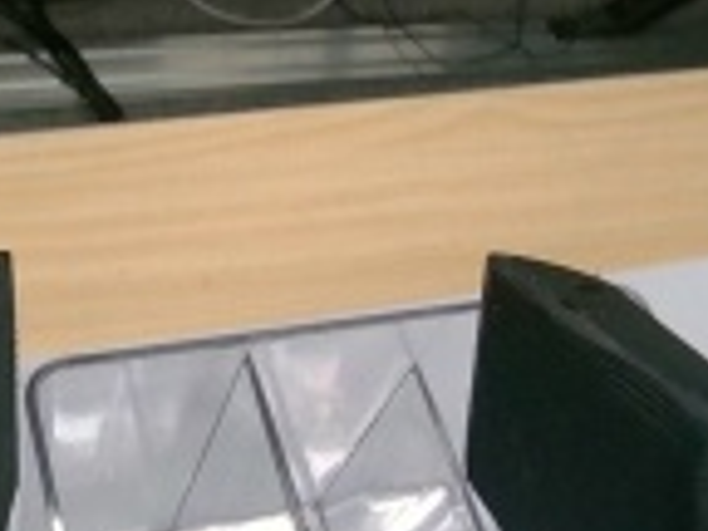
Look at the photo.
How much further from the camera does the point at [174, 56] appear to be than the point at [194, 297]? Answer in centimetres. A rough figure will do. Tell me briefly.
Depth difference is 88 centimetres.
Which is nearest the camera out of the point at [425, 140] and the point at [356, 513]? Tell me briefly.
The point at [356, 513], it seems.
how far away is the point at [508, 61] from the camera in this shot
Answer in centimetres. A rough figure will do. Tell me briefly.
The point at [508, 61] sits about 138 centimetres away.
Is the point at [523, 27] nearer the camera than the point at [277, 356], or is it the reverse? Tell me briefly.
Pretty sure it's the point at [277, 356].
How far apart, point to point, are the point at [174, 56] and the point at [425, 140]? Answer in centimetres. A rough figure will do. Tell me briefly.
87 centimetres or so.
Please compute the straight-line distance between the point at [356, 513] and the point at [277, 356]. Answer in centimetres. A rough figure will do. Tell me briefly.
I'd say 10 centimetres.
